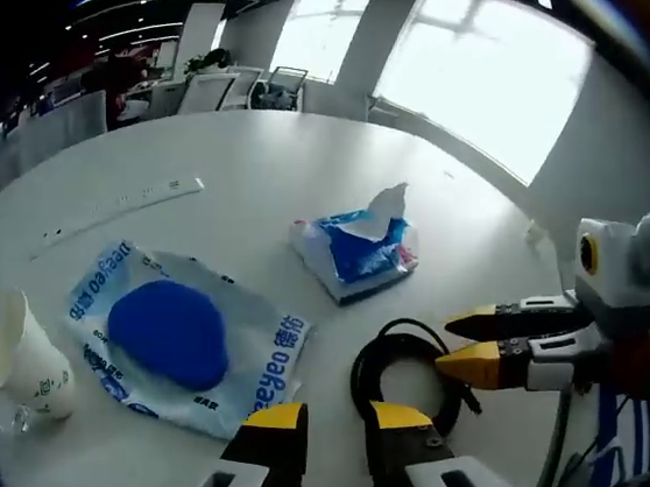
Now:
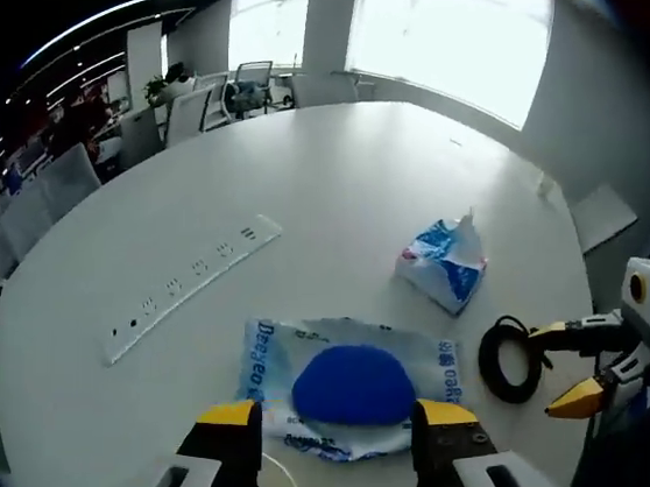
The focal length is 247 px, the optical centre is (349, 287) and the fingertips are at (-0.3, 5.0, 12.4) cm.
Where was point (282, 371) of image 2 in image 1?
[117, 289]
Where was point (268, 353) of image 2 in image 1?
[116, 270]
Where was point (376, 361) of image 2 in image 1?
[197, 309]
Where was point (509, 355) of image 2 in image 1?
[406, 377]
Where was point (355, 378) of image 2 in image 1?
[169, 316]
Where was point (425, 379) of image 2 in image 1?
[245, 351]
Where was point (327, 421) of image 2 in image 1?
[129, 352]
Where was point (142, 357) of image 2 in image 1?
[51, 256]
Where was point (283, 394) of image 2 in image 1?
[106, 308]
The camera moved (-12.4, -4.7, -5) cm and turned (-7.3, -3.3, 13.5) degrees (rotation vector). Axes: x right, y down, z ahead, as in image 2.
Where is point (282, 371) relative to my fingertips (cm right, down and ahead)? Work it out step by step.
Same point in image 1: (117, 289)
Lens distortion: too large to triangulate
Estimated depth: about 20.1 cm
Right of the camera: about -5.8 cm
Down from the camera: about 7.3 cm
Offset = (right, down, depth) - fingertips = (-5.8, 7.3, 20.1) - (-0.3, 5.0, 12.4) = (-5.5, 2.3, 7.7) cm
Is that point where the fingertips would close? no
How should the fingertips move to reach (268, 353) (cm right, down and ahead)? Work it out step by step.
Same point in image 1: (116, 270)
Lens distortion: too large to triangulate
Estimated depth: about 20.4 cm
Right of the camera: about -7.1 cm
Down from the camera: about 5.8 cm
Offset = (right, down, depth) - fingertips = (-7.1, 5.8, 20.4) - (-0.3, 5.0, 12.4) = (-6.8, 0.8, 8.0) cm
Is that point where the fingertips would close? no
